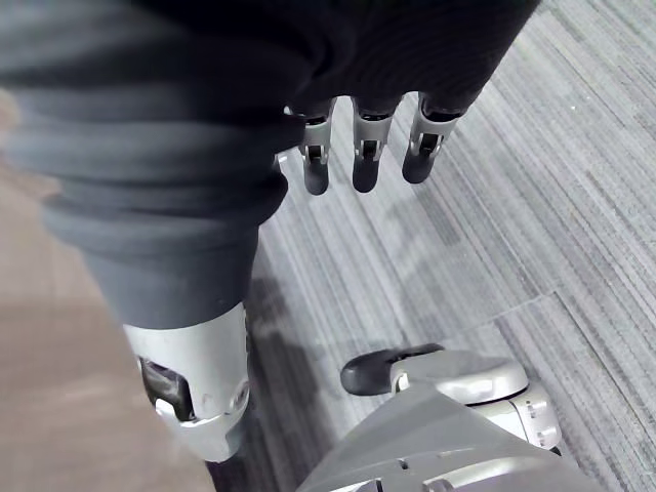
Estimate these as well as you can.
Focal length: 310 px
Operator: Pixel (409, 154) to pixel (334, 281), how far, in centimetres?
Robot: roughly 44.3 cm
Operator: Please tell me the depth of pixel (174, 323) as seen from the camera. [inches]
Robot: roughly 4.2 in
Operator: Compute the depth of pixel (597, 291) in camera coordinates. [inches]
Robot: roughly 19.8 in
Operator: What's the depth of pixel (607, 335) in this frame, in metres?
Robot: roughly 0.484 m
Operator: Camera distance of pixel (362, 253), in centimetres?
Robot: roughly 60.3 cm
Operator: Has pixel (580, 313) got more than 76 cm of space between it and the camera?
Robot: no
